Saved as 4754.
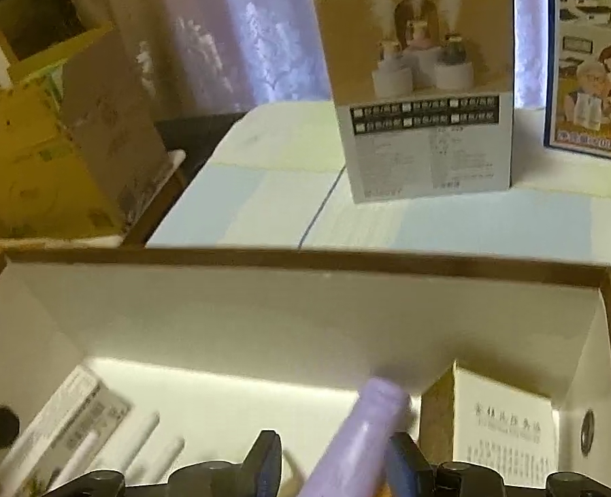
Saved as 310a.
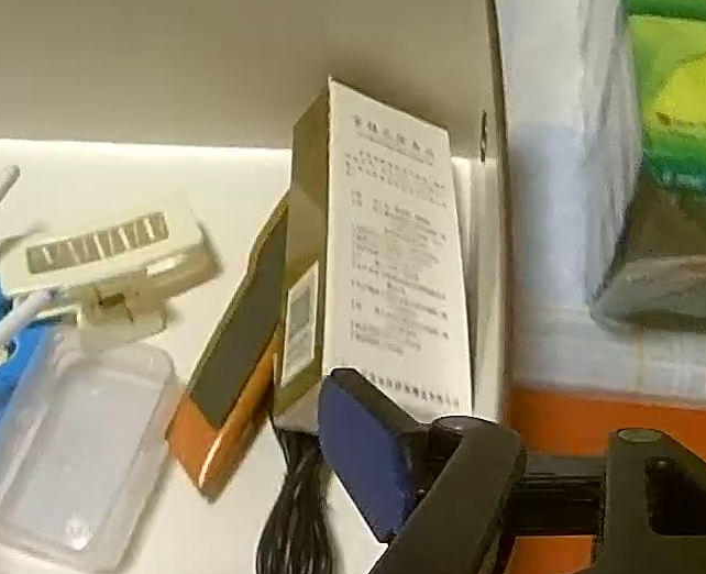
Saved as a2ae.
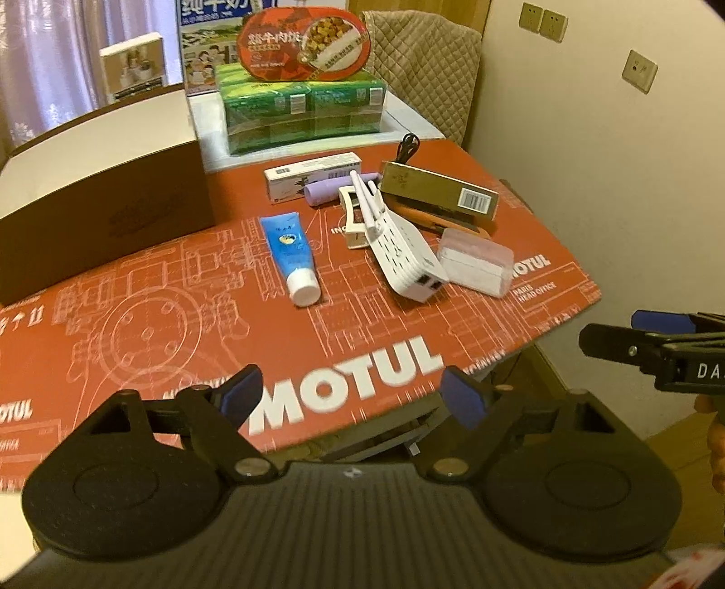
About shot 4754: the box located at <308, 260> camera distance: 222 millimeters
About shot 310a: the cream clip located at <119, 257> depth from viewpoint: 325 millimeters
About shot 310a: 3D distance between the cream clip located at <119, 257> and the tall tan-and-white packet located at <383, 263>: 111 millimeters
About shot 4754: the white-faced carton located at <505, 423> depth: 208 millimeters
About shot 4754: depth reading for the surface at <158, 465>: 285 millimeters
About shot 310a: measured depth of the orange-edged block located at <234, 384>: 307 millimeters
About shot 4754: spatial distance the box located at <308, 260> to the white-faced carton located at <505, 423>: 116 millimeters
